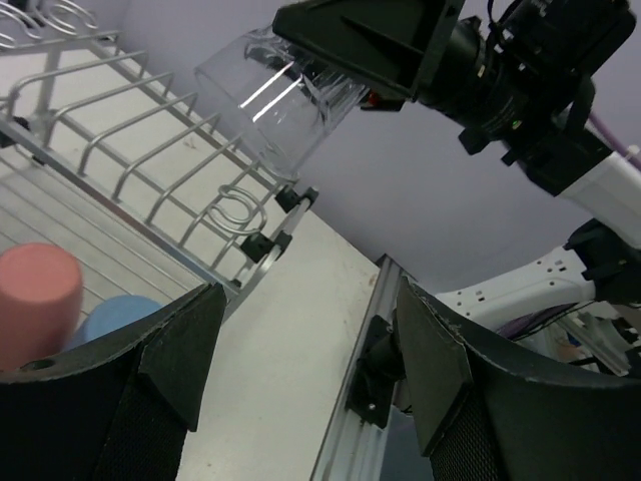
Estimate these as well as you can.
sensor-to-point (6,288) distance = 256 millimetres.
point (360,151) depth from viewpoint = 791 millimetres.
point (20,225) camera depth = 434 millimetres.
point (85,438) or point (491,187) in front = Point (85,438).
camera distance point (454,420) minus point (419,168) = -681 millimetres.
